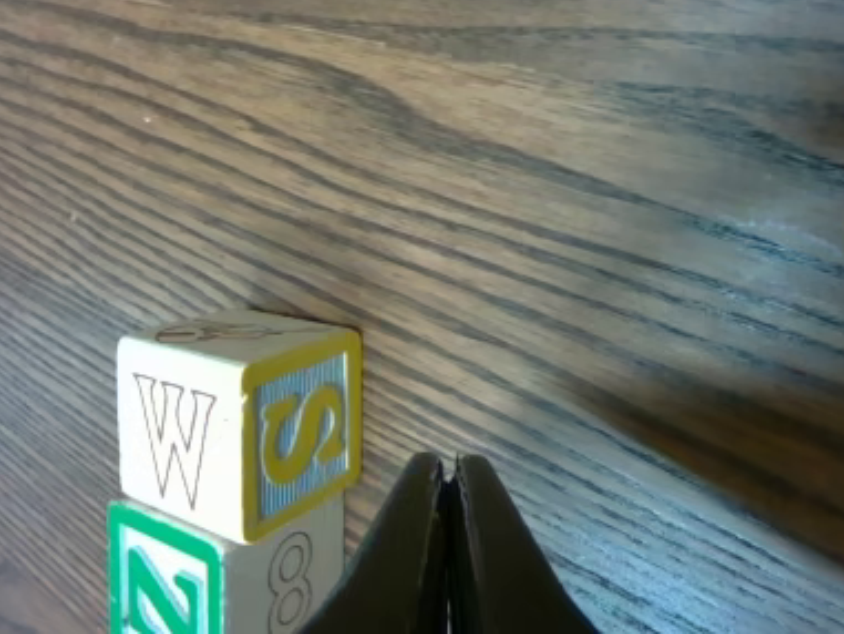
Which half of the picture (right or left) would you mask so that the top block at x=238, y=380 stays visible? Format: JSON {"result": "right"}
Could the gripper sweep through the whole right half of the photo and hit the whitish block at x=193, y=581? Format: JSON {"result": "no"}
